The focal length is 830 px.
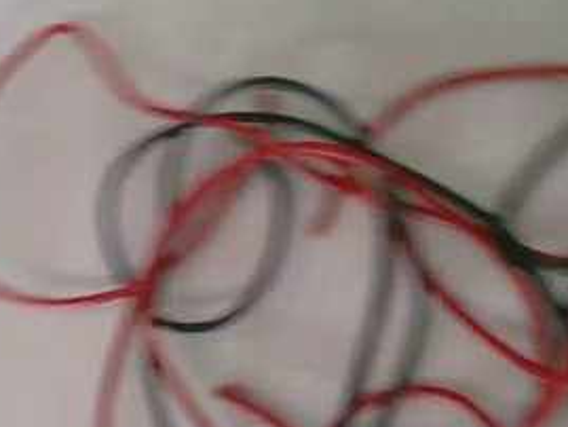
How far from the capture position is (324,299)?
9.46 inches

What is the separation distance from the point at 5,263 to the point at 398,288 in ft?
0.440

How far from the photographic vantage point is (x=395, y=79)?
0.798ft

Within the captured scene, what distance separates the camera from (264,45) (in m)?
0.258

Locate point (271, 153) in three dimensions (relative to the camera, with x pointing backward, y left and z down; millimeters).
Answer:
(-243, 4, -17)

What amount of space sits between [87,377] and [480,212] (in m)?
0.131

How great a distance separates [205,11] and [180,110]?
0.109 feet

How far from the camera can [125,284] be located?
0.857ft

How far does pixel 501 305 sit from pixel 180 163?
0.105 meters

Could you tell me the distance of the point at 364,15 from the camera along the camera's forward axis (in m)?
0.249

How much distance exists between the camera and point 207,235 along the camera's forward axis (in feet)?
0.835

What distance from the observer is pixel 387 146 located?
0.790 feet

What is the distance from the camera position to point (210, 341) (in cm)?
25.0

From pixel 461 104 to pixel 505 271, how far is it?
0.156 ft

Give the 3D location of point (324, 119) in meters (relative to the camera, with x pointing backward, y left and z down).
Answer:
(-0.248, -0.011, -0.028)

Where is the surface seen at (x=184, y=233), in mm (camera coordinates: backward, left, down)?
(-257, 31, 6)

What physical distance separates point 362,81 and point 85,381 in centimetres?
12.7

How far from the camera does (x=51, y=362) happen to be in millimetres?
266
